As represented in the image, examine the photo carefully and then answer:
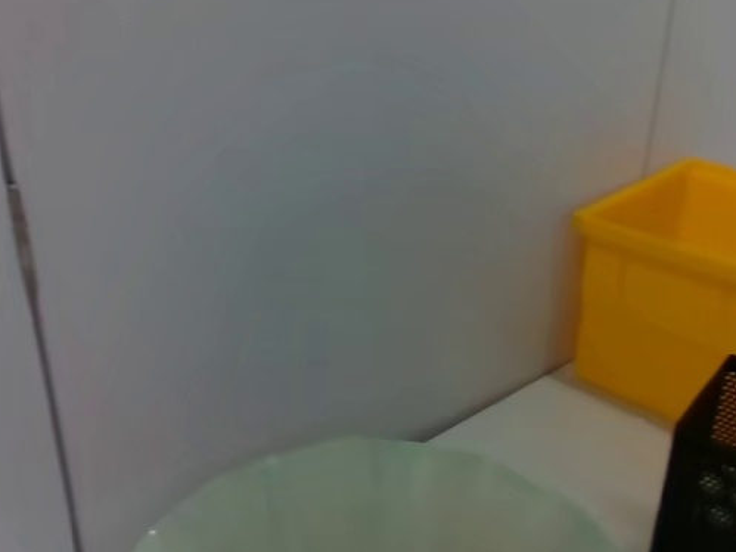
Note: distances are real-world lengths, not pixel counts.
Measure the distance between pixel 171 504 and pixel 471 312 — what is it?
0.205m

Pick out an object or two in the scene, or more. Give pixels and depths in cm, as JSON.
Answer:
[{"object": "yellow bin", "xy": [710, 284], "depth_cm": 49.9}, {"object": "grey panel wall", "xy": [326, 164], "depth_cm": 41.6}]

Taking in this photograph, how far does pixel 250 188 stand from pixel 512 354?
0.251 m

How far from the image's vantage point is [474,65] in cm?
45.8

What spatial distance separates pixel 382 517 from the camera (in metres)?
0.441

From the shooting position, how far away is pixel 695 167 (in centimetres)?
62.1

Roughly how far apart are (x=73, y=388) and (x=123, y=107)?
118 millimetres

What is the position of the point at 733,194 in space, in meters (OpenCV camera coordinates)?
(0.241, -0.054, 0.606)

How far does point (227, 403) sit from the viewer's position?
428 millimetres

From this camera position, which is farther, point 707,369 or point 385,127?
point 707,369

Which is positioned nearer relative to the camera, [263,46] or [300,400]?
[263,46]

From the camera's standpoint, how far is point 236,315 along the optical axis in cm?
41.2

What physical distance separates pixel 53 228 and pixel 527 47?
267 mm

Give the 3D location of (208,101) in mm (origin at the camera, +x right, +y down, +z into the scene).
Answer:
(-64, -70, 363)

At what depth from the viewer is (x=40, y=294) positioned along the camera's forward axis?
13.60 inches

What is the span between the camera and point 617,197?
1.865 ft

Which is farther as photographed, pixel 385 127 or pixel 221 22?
pixel 385 127

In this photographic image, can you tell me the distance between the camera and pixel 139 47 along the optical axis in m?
0.337
